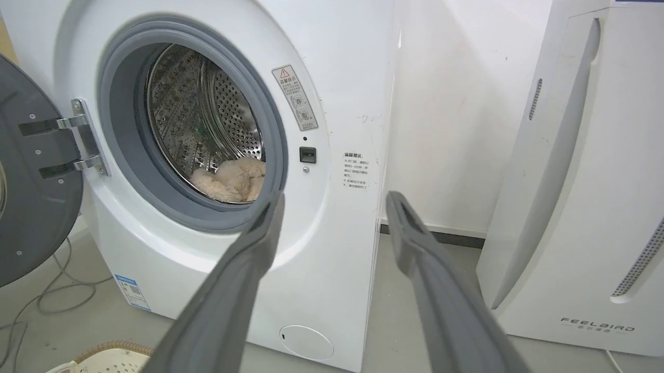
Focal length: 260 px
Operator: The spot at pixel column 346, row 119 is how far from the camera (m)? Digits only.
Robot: 0.30
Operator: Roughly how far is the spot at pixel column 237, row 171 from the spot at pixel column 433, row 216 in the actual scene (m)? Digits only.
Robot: 0.66
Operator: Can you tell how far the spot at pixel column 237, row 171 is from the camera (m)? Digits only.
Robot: 0.60
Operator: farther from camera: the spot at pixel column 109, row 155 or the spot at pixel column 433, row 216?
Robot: spot at pixel column 433, row 216
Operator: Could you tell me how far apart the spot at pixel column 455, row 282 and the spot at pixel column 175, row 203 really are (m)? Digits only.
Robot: 0.53
